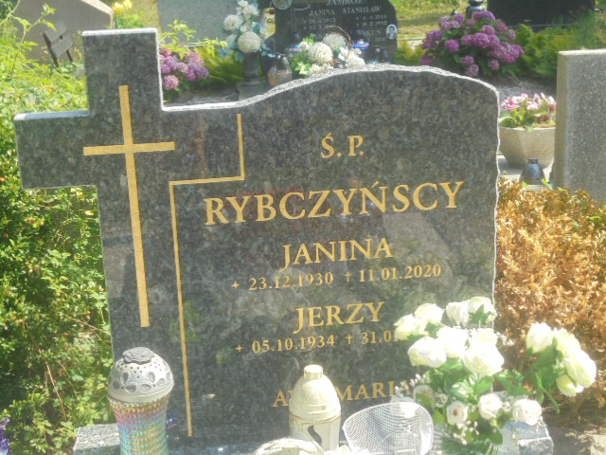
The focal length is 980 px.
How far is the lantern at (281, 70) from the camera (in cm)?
582.9
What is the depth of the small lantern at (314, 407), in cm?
194.4
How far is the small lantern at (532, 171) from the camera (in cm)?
416.9
